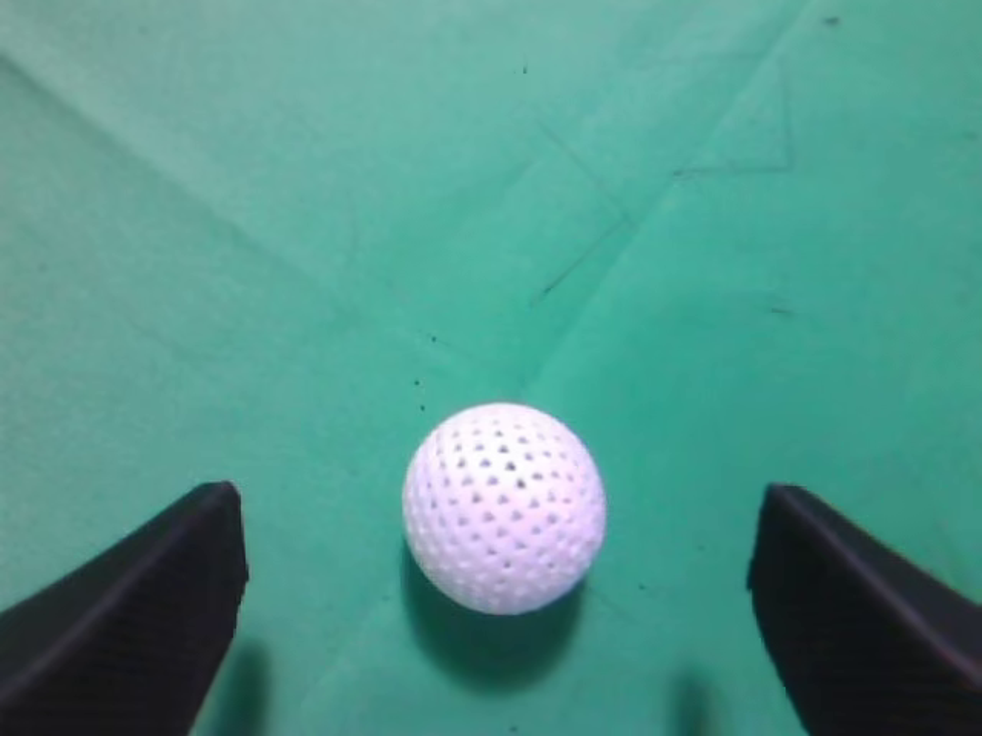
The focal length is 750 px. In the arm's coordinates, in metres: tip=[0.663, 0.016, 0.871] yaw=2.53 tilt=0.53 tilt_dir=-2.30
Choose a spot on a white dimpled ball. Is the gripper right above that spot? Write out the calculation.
White dimpled ball: at (502, 494)
Going straight down, the gripper lands at: (499, 533)
Error right in the image ≈ 0.000 m
Error up in the image ≈ 0.006 m
Image right, in the arm's axes = (cos(yaw), sin(yaw)) = (cos(2.53), sin(2.53)) = (-0.819, 0.574)
Image up, in the arm's axes = (-sin(yaw), cos(yaw)) = (-0.574, -0.819)
Move = error right × image right + error up × image up = 0.000 × (-0.819, 0.574) + 0.006 × (-0.574, -0.819) = (-0.003, -0.005) m
New position = tip + move = (0.663, 0.016) + (-0.003, -0.005) = (0.660, 0.011) m
Length of the move = √((-0.003)² + (-0.005)²) = 0.006 m
Lined up (within 0.02 m)? 0.006 < 0.02, so yes
